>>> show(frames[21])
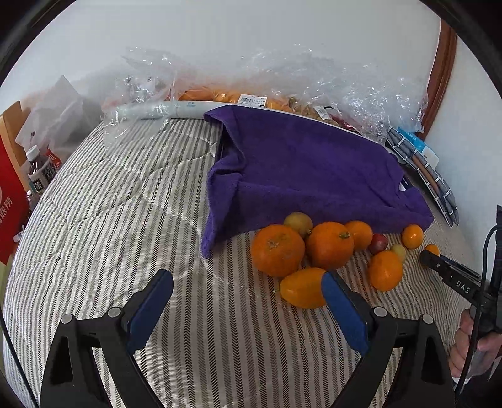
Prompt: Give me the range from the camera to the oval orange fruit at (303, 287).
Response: 12 cm, roughly.

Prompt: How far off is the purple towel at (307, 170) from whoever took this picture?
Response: Somewhere near 24 cm.

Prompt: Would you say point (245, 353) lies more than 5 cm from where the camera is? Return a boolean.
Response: True

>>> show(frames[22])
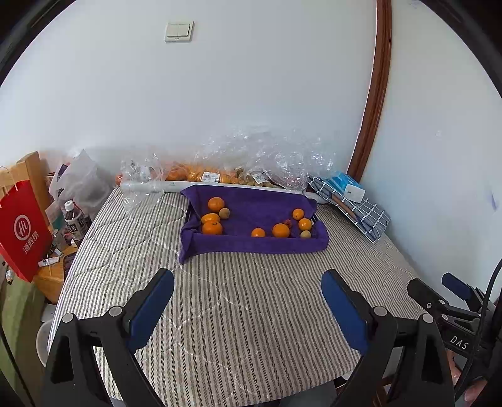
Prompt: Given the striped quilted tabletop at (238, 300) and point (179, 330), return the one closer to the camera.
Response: It looks like point (179, 330) is nearer.

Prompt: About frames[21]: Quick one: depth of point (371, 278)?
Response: It's 15 cm away.

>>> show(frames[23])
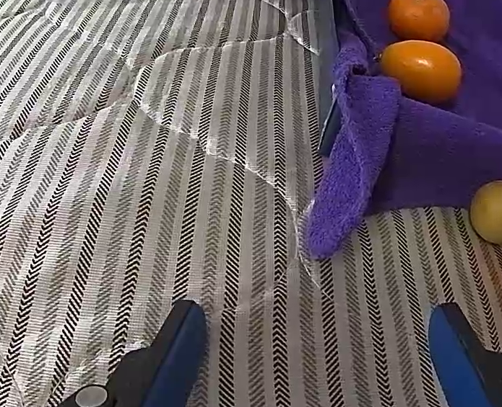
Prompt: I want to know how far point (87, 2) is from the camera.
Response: I'd estimate 23 cm.

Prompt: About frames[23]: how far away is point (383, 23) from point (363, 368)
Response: Close to 22 cm.

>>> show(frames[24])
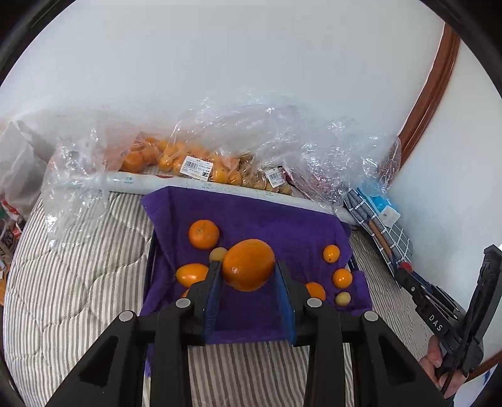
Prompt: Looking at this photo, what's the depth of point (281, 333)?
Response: That's 19 cm.

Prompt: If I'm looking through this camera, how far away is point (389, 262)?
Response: 36 cm.

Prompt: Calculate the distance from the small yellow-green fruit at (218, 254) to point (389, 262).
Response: Close to 40 cm.

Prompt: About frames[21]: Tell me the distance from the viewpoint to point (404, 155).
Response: Its depth is about 33 cm.

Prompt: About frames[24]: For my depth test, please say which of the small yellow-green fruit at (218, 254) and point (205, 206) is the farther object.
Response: I'd go with point (205, 206).

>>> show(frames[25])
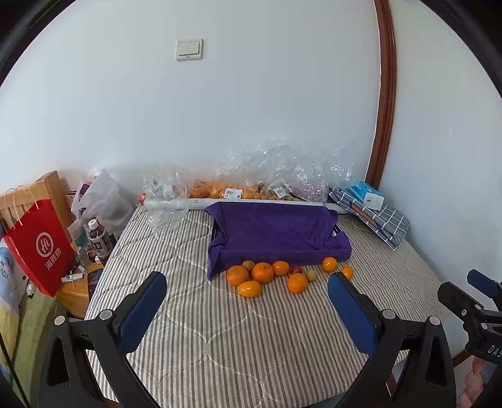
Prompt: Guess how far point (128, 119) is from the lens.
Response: It's 52 cm away.

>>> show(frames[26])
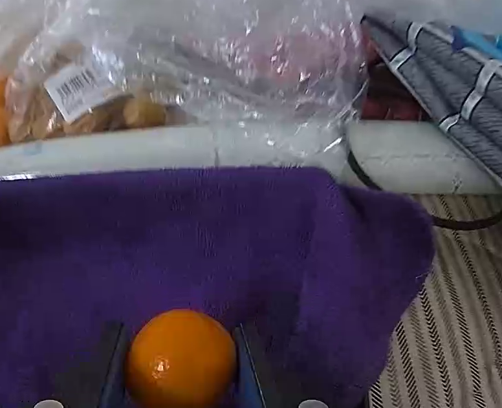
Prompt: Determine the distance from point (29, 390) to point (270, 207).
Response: Around 12 cm, point to point.

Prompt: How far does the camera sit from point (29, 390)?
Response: Its depth is about 12 cm.

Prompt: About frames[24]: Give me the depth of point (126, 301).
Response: Roughly 18 cm from the viewpoint.

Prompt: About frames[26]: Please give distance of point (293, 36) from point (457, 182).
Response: They're about 11 cm apart.

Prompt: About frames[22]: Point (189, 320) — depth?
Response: 26 cm.

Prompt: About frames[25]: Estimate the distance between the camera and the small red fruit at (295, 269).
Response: Roughly 38 cm.

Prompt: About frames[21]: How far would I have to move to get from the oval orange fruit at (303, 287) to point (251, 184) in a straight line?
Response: Around 9 cm, point to point.

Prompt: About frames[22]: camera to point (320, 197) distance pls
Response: Somewhere near 61 cm.

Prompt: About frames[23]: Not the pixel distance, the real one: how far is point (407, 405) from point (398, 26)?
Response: Best guess: 22 cm.

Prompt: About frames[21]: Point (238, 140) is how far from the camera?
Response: 24 cm, roughly.

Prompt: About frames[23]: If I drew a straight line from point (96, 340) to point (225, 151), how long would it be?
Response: My estimate is 9 cm.

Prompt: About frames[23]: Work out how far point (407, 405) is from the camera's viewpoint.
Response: Around 12 cm.

